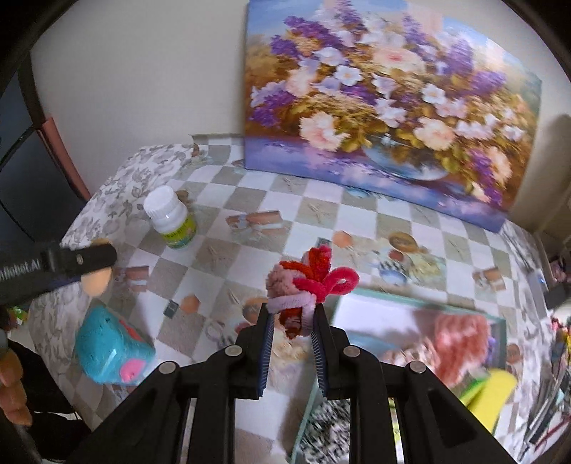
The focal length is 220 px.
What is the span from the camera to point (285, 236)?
1.090 feet

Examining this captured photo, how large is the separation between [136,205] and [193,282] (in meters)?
0.271

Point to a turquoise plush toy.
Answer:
(107, 346)

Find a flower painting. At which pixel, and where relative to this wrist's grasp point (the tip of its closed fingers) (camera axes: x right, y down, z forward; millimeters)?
[388, 104], offset (160, -275, 140)

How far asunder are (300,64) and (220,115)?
0.269 m

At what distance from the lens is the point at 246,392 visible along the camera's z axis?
0.063 metres

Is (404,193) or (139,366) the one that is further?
(404,193)

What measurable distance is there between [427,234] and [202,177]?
45.4cm

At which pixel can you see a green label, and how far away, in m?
(181, 233), 0.290 m

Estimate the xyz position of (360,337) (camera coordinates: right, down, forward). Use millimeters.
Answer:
(83, 99, 230)

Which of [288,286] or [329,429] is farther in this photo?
[329,429]

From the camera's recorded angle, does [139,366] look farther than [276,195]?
No

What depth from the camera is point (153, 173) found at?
1.500 feet

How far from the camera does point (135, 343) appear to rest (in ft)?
0.644

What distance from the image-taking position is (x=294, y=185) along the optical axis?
1.293 ft

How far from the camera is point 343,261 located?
0.305 m

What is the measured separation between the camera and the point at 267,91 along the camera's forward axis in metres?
0.311

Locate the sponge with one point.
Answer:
(95, 283)

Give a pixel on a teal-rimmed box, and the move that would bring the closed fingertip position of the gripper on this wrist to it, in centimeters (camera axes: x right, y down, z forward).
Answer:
(410, 303), offset (15.4, 3.1, 11.5)

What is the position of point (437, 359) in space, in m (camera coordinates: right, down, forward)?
(0.172, 0.125, 0.188)

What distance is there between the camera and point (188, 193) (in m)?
0.402

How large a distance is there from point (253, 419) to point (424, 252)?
0.340 metres
